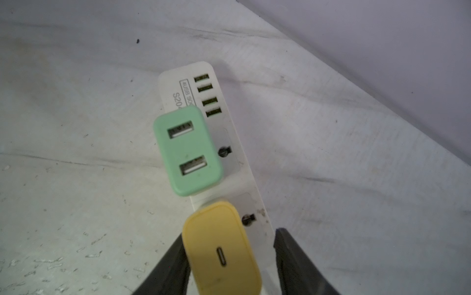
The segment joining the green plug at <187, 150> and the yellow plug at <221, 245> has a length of 4.5 cm.
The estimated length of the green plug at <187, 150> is 4.1 cm.
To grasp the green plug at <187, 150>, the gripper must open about 2.5 cm.
